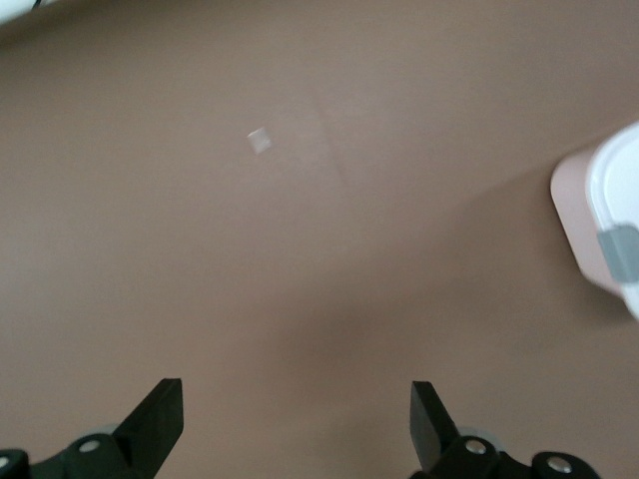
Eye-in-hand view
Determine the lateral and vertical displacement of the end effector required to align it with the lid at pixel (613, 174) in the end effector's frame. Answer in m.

right: 0.323m, up: 0.115m

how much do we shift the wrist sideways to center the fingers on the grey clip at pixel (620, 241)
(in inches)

right: 13.1in

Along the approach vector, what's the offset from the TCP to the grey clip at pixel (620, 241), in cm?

25.6cm

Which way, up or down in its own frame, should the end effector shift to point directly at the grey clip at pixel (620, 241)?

up

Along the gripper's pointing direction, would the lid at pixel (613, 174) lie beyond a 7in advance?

yes

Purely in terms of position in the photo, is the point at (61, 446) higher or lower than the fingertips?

lower

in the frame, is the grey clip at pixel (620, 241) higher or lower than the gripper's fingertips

higher

